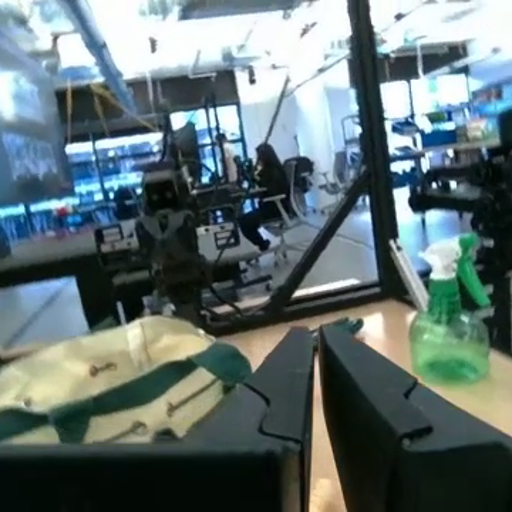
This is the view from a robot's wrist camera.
[request] How far forward must the end effector still travel before its fingertips come level with the green spray bottle at pixel (448, 326)?
[reply] 35.1 centimetres from the fingertips.
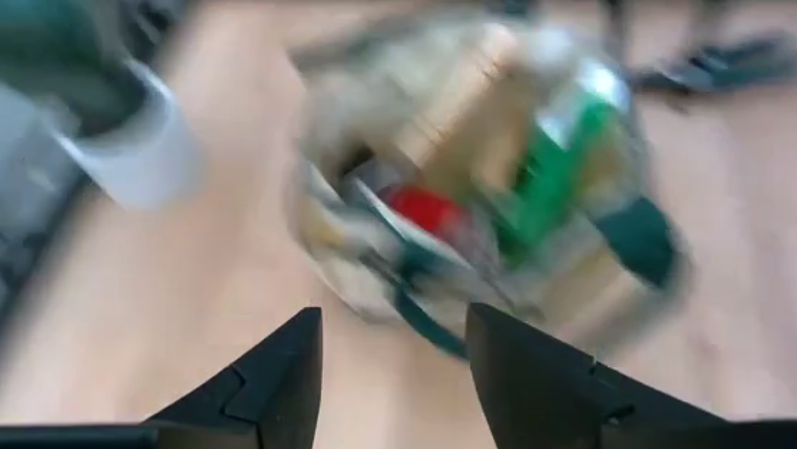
[request] How far forward must the end effector still travel before its fingertips come level with the wooden handle at pixel (460, 99)?
[reply] 18.4 centimetres from the fingertips.
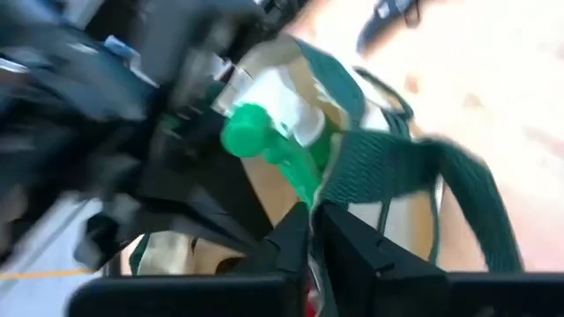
[request] How far forward must the end effector still travel before its fingertips come level with the green strap at pixel (397, 163)?
[reply] 0.5 centimetres from the fingertips.
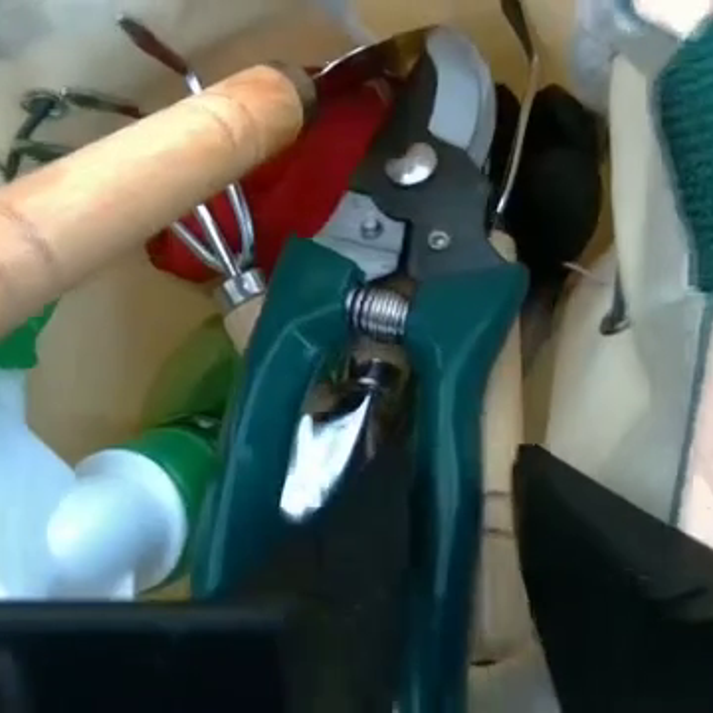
[request] How far forward must the end effector still travel before its fingertips come level with the dark pruning shears at pixel (448, 357)?
[reply] 0.7 centimetres from the fingertips.
